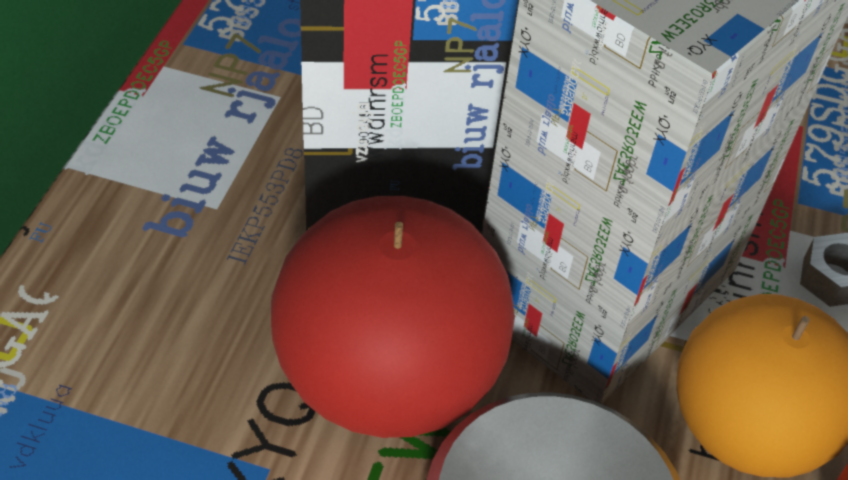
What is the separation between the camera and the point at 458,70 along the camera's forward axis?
0.389 m

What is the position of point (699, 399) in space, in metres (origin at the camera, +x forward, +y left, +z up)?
(0.385, -0.093, -0.054)

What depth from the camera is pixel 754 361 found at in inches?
14.73

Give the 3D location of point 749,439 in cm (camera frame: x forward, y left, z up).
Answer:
(37.6, -10.7, -6.5)

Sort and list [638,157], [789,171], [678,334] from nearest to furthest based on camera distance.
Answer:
[638,157], [678,334], [789,171]

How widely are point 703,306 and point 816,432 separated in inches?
3.70

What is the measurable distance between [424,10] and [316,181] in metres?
0.088

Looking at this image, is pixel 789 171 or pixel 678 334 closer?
pixel 678 334

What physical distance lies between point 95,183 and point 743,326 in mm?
267

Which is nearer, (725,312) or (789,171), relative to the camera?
(725,312)

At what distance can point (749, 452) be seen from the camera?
0.379 m

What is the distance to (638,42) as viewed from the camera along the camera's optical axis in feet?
1.011

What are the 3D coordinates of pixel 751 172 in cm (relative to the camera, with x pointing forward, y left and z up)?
(39.1, -11.2, 2.3)

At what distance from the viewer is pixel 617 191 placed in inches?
13.71

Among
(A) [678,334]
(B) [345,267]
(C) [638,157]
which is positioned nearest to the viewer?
(C) [638,157]

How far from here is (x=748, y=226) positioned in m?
0.439

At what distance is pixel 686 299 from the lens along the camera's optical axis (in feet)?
1.412

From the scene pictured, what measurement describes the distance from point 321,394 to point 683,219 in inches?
5.03

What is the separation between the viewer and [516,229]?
15.63 inches

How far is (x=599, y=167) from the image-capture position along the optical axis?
1.142ft

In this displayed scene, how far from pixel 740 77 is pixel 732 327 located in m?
0.102

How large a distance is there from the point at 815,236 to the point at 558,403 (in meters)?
0.167
